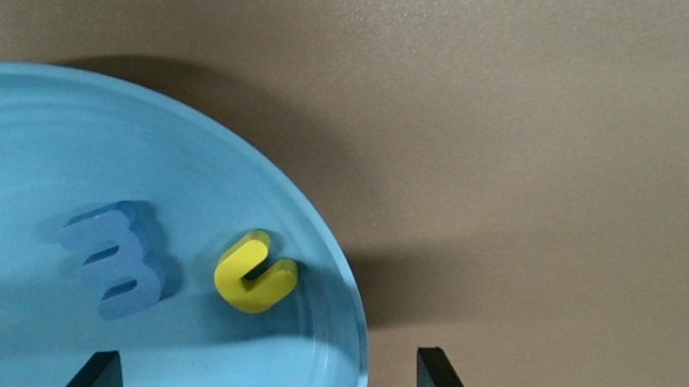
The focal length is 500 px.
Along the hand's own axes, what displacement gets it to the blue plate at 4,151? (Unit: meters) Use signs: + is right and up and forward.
-0.081, 0.067, -0.003
